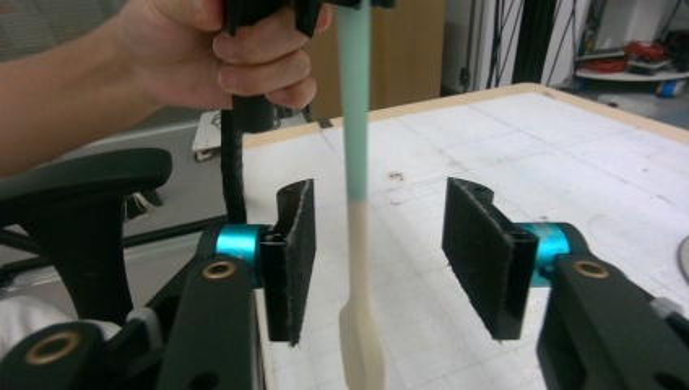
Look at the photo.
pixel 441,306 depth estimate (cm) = 24.7
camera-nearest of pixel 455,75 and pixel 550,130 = pixel 550,130
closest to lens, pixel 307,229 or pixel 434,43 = pixel 307,229
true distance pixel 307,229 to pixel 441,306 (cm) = 18.4
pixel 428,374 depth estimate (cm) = 20.7
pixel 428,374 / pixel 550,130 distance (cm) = 40.3
